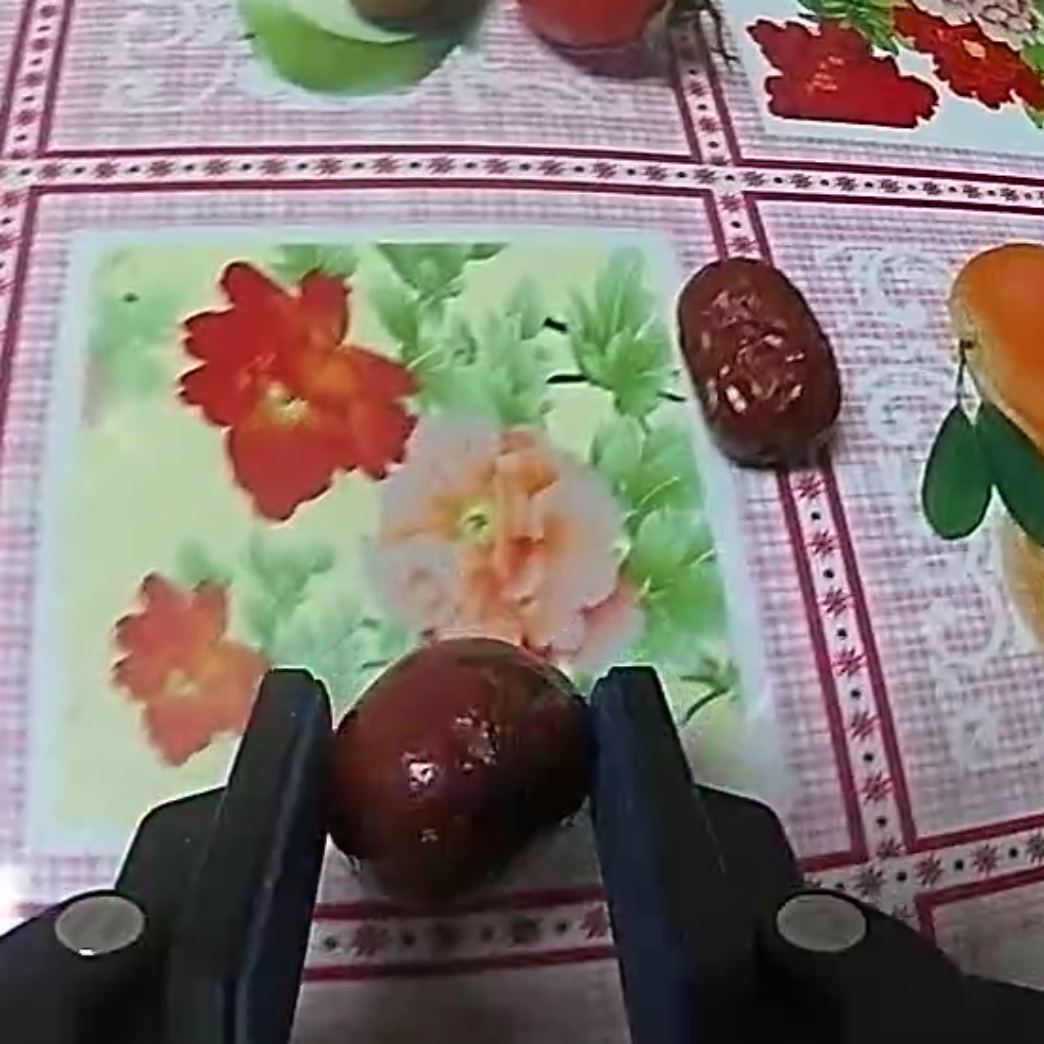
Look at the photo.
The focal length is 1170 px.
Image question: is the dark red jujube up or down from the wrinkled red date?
down
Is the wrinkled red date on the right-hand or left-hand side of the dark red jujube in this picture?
right
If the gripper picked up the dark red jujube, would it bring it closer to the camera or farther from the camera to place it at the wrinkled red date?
farther
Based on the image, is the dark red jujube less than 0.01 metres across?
no
